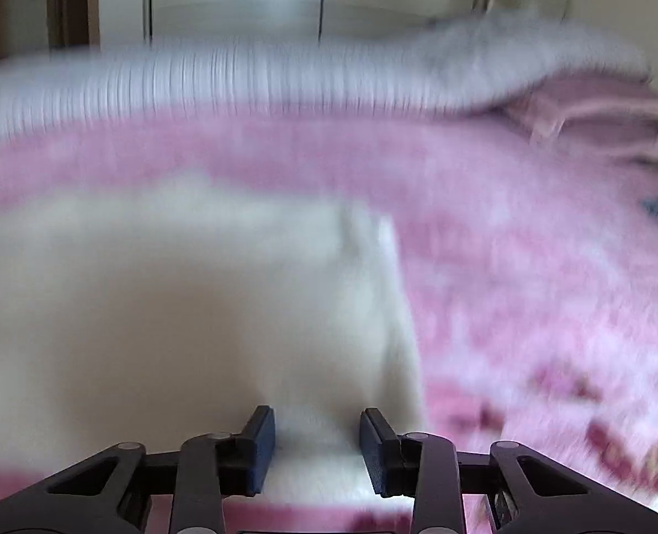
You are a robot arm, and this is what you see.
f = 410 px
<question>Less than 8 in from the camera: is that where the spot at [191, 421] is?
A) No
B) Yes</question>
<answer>B</answer>
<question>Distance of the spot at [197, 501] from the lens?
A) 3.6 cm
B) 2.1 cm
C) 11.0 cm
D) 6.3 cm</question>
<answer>D</answer>
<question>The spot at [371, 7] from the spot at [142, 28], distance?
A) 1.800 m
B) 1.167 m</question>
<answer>B</answer>
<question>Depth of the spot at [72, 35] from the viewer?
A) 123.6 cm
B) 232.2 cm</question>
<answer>B</answer>
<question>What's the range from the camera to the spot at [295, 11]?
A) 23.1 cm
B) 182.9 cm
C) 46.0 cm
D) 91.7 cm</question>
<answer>B</answer>
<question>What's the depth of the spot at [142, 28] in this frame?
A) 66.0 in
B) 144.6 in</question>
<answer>A</answer>
